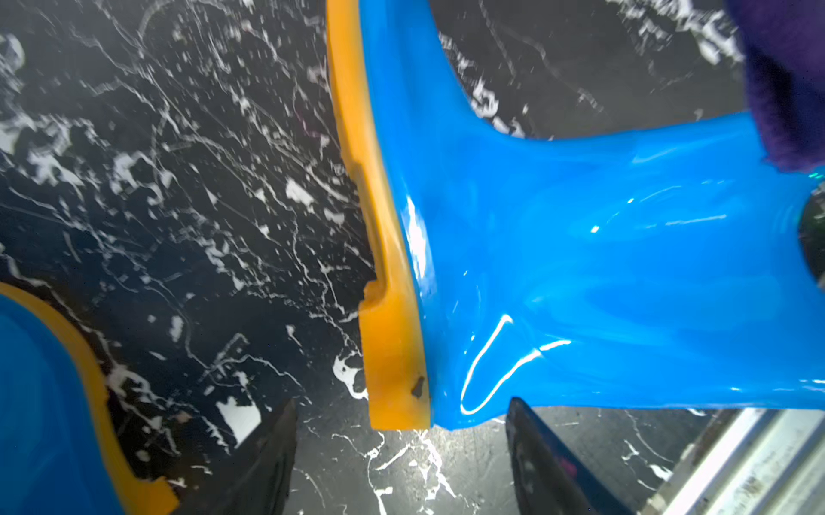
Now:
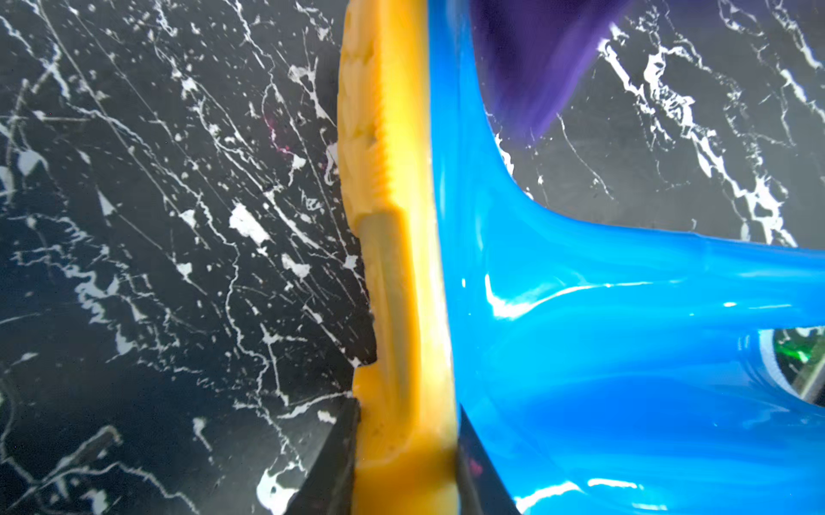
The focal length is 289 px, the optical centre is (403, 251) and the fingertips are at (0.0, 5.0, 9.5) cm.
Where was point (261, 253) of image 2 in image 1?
[310, 212]
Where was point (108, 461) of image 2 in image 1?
[243, 355]
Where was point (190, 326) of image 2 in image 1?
[275, 267]
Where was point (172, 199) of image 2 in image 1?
[249, 185]
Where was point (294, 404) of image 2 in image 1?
[348, 312]
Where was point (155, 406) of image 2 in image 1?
[263, 319]
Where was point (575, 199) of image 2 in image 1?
[563, 118]
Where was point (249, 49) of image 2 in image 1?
[278, 66]
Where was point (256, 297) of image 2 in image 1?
[312, 242]
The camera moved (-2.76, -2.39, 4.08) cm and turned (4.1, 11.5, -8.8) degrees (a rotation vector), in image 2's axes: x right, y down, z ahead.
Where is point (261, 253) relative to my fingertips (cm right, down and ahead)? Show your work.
In image 1: (310, 212)
Lens distortion: small
With the camera's turn undone = (310, 212) rotated by (-4.1, -11.5, 8.8) degrees = (248, 211)
Disparity in y = 211 − 253 = -42 px
Pixels from centre = 211 − 251 = -40 px
Depth = (focal length × move down − pixels from centre × move ahead) / disparity = (289 × (-2.39) − (-40) × 4.08) / (-42) = (-690.71 − (-163.2)) / (-42) = -527.51 / (-42) = 12.6 cm
Right of the camera = (x − centre x) × depth / focal length = (261 − 403) × 12.6 / 289 = -6.2 cm
Down from the camera = (y − centre y) × depth / focal length = (253 − 251) × 12.6 / 289 = 0.1 cm
Offset = (right, down, depth) − fingertips = (-6.2, 0.1, 12.6) − (0.0, 5.0, 9.5) = (-6.2, -4.9, 3.1) cm
Would the fingertips close on that exact spot? no
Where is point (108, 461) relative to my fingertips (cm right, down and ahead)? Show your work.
In image 1: (243, 355)
Lens distortion: small
With the camera's turn undone = (243, 355) rotated by (-4.1, -11.5, 8.8) degrees = (130, 362)
Disparity in y = 362 − 461 = -99 px
Pixels from centre = 362 − 251 = 111 px
Depth = (focal length × move down − pixels from centre × move ahead) / disparity = (289 × (-2.39) − 111 × 4.08) / (-99) = (-690.71 − 452.88) / (-99) = -1143.59 / (-99) = 11.6 cm
Right of the camera ≈ -11.9 cm
Down from the camera ≈ 8.0 cm
Offset = (right, down, depth) − fingertips = (-11.9, 8.0, 11.6) − (0.0, 5.0, 9.5) = (-11.9, 3.0, 2.1) cm
Would the fingertips close on that exact spot? no
